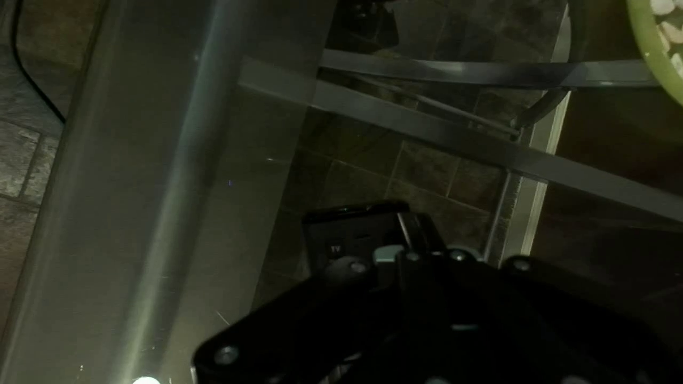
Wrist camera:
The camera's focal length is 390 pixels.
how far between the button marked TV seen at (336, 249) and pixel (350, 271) 5.6 centimeters
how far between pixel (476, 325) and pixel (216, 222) 14.7 centimeters
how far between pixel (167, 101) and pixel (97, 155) 4.1 centimeters
